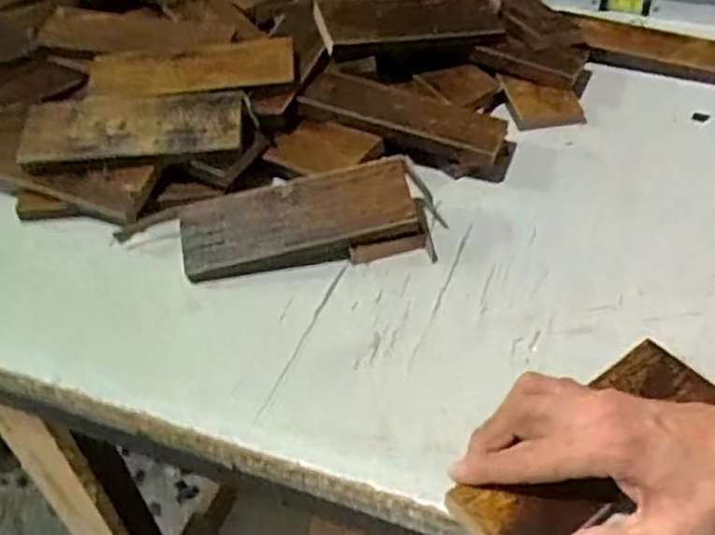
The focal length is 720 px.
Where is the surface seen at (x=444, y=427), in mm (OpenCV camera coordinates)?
(53, 98, 438)

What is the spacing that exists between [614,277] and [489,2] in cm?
33.8

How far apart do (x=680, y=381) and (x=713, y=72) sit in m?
0.427

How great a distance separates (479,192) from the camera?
603mm

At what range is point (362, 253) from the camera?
539 millimetres

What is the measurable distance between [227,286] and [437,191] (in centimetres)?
19.5

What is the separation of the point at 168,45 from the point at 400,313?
1.186 feet

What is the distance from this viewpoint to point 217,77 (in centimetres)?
62.4

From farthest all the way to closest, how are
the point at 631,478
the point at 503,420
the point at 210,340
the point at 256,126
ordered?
the point at 256,126 → the point at 210,340 → the point at 503,420 → the point at 631,478

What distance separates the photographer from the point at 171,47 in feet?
2.223

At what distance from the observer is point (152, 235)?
22.43 inches

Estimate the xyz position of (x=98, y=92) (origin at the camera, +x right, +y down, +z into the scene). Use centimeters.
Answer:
(-22.4, -15.2, 62.4)

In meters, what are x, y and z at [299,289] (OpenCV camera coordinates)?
(-0.042, 0.016, 0.523)

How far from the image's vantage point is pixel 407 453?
42.9 cm

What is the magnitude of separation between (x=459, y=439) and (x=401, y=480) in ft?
0.145

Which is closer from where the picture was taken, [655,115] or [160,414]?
[160,414]

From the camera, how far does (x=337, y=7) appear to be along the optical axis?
0.664 m

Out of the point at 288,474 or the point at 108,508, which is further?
the point at 108,508

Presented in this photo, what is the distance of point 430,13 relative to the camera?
720mm

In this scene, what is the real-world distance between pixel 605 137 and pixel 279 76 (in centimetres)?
29.6

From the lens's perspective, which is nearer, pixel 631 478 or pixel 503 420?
pixel 631 478

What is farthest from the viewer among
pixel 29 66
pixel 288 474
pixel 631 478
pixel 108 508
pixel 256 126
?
pixel 108 508

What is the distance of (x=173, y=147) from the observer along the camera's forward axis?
57.2 centimetres
